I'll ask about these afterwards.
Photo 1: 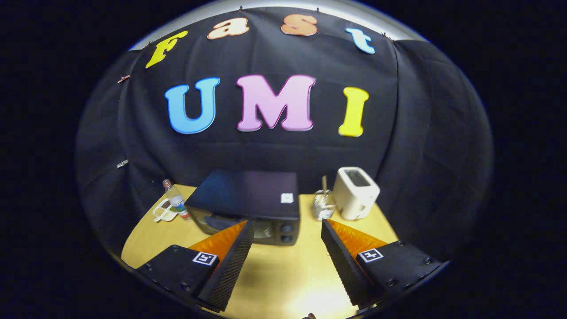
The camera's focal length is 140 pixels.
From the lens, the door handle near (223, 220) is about 30.9 cm away.
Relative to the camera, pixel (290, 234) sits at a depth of 33.8 cm.
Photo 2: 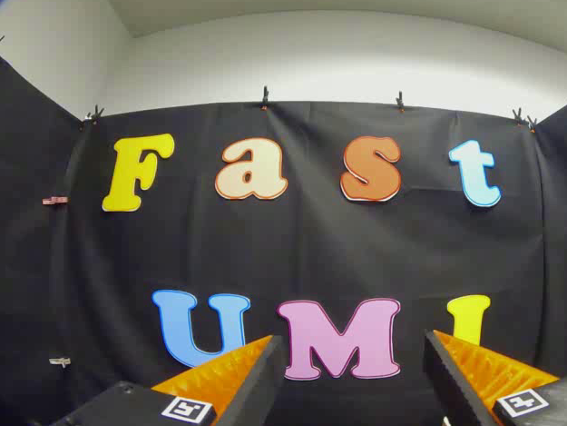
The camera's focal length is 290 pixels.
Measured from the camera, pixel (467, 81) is 103.9 cm away.
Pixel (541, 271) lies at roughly 66.6 cm from the camera.
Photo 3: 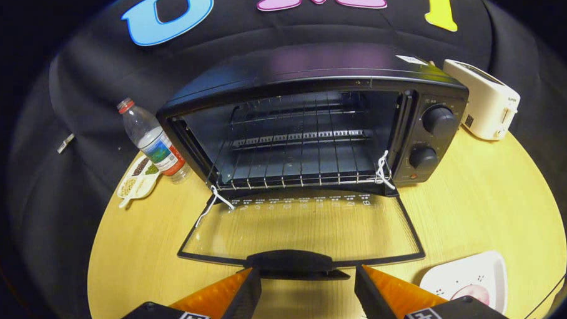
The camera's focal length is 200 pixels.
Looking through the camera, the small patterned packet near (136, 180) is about 38.0 cm away.
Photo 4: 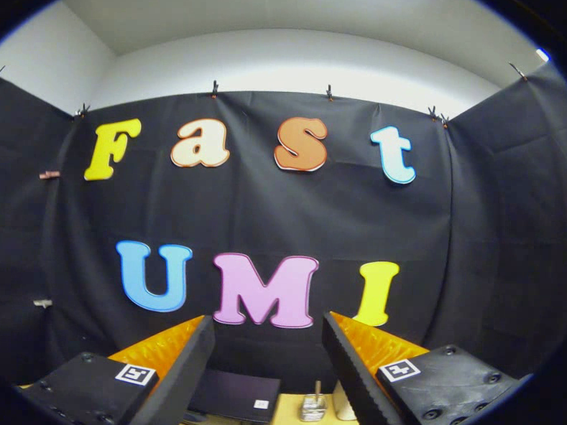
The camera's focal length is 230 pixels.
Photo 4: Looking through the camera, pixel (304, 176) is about 78.4 cm away.
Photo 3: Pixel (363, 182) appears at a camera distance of 23.5 cm.
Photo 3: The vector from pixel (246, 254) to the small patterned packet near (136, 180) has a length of 34.9 cm.
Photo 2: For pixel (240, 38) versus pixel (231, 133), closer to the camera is pixel (231, 133).
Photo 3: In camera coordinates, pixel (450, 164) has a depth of 26.5 cm.
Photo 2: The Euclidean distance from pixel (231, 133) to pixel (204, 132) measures 9.8 cm.
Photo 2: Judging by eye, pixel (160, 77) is 129.3 cm from the camera.
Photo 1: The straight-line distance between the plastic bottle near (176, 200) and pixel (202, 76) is 67.3 cm.
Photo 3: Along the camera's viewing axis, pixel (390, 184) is 22.1 cm out.
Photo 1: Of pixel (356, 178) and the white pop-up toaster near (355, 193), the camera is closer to the white pop-up toaster near (355, 193).
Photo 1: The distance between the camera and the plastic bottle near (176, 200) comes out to 37.6 cm.
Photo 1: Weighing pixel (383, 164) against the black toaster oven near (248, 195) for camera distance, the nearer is the black toaster oven near (248, 195).
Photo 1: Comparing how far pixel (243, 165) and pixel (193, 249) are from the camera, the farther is pixel (243, 165).
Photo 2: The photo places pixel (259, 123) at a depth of 89.5 cm.
